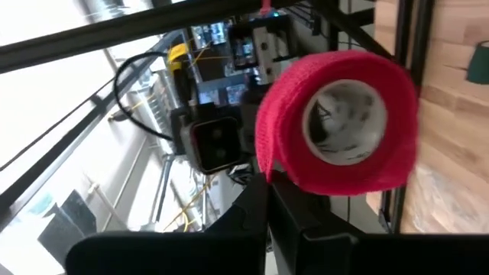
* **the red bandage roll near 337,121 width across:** 3 inches
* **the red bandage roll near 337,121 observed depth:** 6 inches
